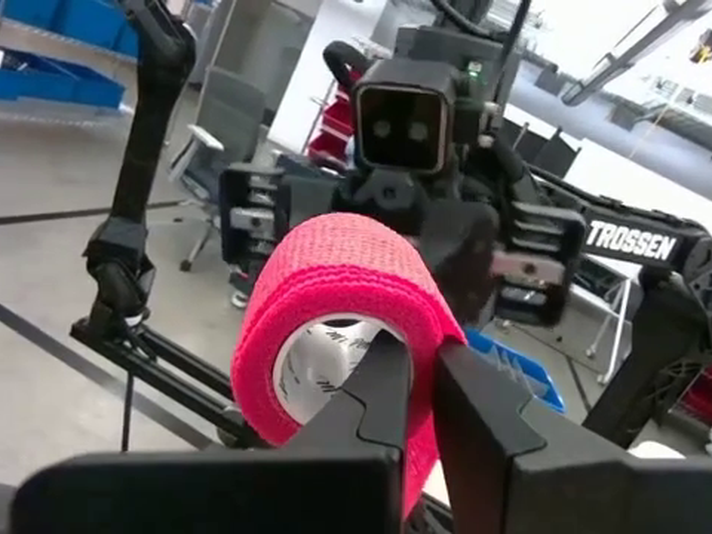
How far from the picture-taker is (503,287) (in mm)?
239

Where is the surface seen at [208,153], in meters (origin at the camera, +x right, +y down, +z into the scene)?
(-0.833, -0.642, 2.741)

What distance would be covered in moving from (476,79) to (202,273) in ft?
8.876

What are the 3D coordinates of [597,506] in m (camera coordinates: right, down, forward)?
(0.021, 0.020, 0.040)

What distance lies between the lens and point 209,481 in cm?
3.4

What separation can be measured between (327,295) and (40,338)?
2.060 m

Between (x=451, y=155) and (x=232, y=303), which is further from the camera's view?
(x=232, y=303)

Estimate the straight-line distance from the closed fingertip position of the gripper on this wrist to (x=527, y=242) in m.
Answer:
0.143

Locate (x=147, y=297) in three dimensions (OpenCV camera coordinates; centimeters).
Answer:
(-26.8, 3.9, 62.6)

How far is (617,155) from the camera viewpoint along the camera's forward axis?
14.130 feet

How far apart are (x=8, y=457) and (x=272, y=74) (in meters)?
4.150

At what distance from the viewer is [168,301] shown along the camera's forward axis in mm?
2367

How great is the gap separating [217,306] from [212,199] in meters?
0.622

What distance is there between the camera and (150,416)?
5.509 ft

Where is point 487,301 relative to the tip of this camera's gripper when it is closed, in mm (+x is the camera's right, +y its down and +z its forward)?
(50, -2, 125)

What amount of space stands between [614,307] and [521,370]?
2.912m

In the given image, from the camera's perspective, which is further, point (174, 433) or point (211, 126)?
point (211, 126)

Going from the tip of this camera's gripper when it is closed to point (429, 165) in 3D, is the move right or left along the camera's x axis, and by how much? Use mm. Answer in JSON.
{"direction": "right", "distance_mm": 22}

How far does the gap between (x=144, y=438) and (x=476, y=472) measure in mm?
1758

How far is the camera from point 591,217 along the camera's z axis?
0.364m

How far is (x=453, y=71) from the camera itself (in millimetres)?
234

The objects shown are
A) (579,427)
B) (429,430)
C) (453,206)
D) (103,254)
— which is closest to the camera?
(579,427)

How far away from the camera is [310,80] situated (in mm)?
4544

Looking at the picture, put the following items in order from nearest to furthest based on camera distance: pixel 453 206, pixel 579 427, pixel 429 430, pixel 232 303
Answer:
1. pixel 579 427
2. pixel 429 430
3. pixel 453 206
4. pixel 232 303

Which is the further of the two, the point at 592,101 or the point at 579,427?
the point at 592,101

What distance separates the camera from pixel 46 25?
293.1 cm

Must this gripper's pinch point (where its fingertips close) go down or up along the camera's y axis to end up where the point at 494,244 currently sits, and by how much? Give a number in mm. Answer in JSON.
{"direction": "up", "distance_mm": 30}
